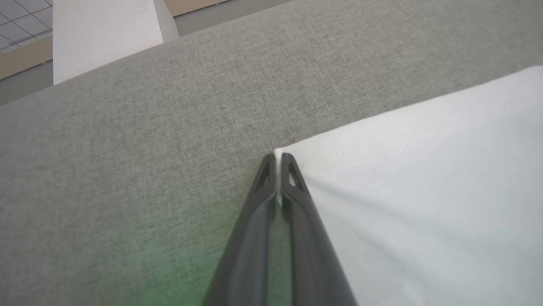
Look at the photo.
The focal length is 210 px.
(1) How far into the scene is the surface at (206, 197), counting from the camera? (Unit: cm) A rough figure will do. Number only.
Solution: 9
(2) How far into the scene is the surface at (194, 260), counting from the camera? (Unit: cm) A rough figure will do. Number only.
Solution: 8
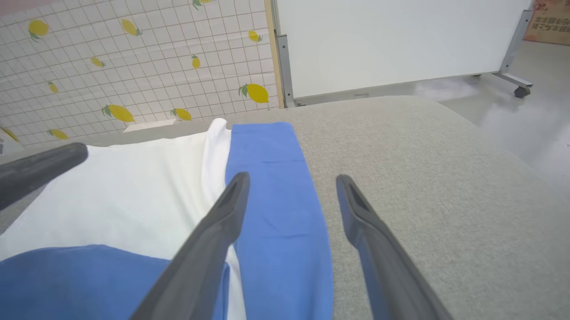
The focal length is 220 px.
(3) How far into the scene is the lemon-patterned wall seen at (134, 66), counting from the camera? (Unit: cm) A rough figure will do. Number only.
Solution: 80
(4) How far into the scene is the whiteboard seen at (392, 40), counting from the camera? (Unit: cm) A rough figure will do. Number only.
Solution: 97
